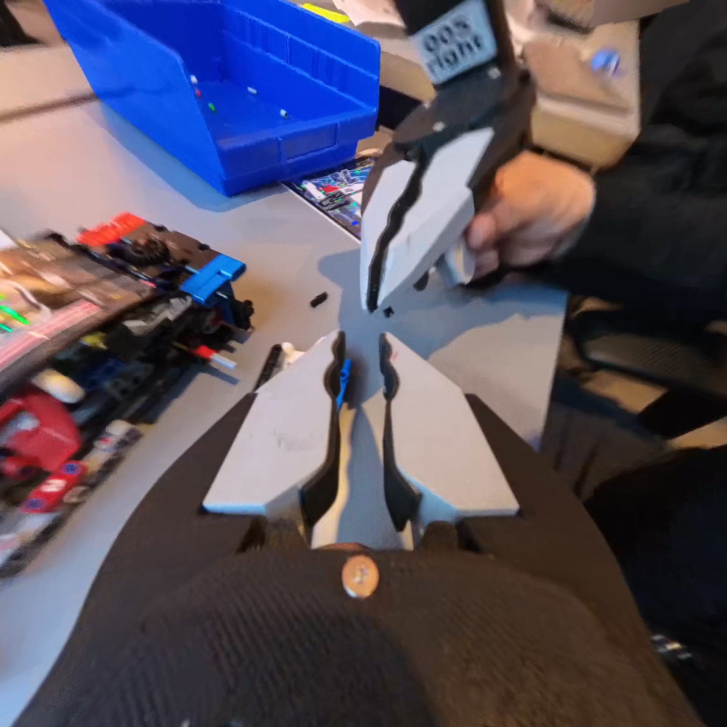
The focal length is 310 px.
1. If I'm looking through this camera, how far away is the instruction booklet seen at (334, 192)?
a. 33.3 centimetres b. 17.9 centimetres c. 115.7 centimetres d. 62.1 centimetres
a
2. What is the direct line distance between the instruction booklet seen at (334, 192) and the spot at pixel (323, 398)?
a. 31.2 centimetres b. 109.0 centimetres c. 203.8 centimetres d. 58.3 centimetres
a
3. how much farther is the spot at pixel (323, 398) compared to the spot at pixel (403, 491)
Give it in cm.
2.2 centimetres
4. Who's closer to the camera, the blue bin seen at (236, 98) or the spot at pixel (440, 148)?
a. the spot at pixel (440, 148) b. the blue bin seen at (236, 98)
a
